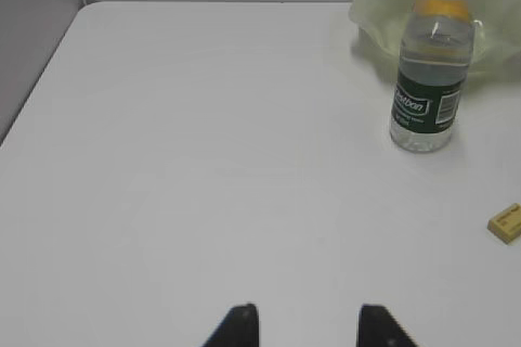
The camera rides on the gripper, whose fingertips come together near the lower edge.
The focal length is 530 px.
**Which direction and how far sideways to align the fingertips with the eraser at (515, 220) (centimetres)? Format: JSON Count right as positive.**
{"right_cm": 17.4}

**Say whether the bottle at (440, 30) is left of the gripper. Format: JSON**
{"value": false}

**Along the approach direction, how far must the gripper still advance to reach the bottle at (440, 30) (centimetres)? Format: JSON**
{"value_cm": 34.5}

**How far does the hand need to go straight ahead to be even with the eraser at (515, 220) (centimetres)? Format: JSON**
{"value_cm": 29.8}

